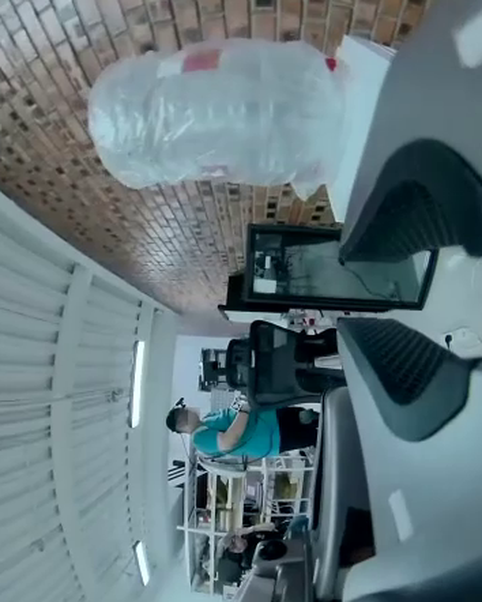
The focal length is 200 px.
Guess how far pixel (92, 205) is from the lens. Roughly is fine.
35 inches
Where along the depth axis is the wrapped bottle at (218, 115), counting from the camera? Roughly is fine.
9 inches
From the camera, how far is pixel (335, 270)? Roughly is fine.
37 inches
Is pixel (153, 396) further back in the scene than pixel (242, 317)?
yes
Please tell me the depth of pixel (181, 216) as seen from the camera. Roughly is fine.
40 inches
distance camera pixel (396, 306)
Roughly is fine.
38 inches
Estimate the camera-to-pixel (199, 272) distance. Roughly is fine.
70 inches
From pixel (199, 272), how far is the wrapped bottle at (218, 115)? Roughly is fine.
62 inches
